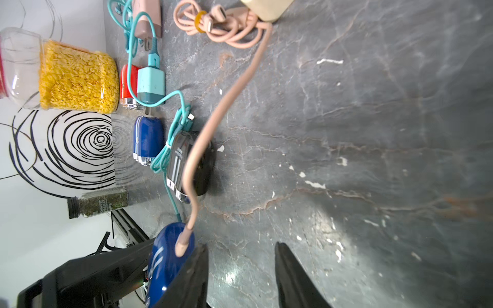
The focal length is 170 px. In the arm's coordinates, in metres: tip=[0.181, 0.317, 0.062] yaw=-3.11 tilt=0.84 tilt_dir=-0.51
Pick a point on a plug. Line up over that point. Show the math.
Plug: pixel (183, 242)
Going straight down, the gripper lands at: (289, 219)
Error right in the image ≈ -0.046 m
Error up in the image ≈ -0.010 m
Image right, in the arm's axes = (cos(yaw), sin(yaw)) = (cos(-3.11), sin(-3.11)) = (-1.000, -0.032)
Image up, in the arm's axes = (-sin(yaw), cos(yaw)) = (0.032, -1.000)
Move = error right × image right + error up × image up = -0.046 × (-1.000, -0.032) + (-0.010) × (0.032, -1.000) = (0.046, 0.011) m
Goal = tip + move = (0.181, 0.317) + (0.046, 0.011) = (0.227, 0.328) m
Length of the move = √(0.046² + 0.011²) = 0.047 m
Lined up already (within 0.02 m)? 0.047 ≥ 0.02, so no
